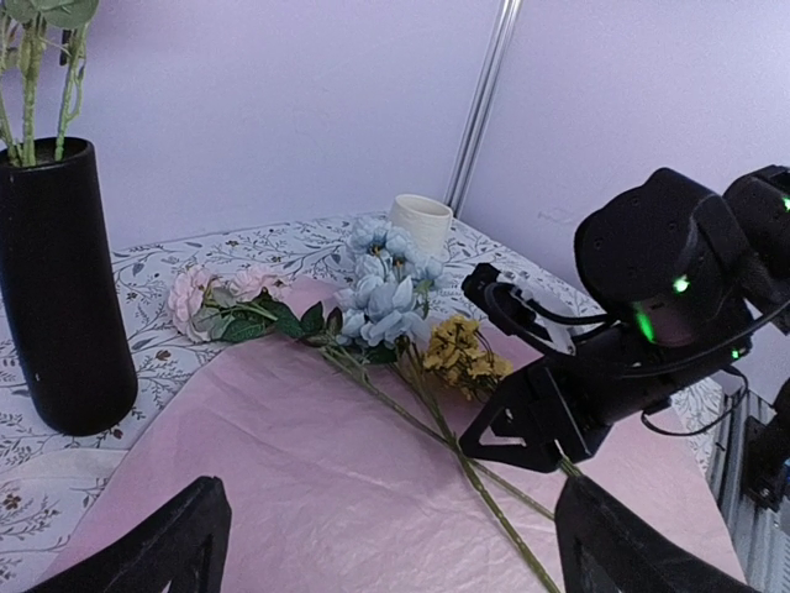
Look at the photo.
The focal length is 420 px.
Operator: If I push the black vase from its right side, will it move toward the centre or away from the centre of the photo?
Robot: away from the centre
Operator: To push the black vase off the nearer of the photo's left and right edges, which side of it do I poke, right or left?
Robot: right
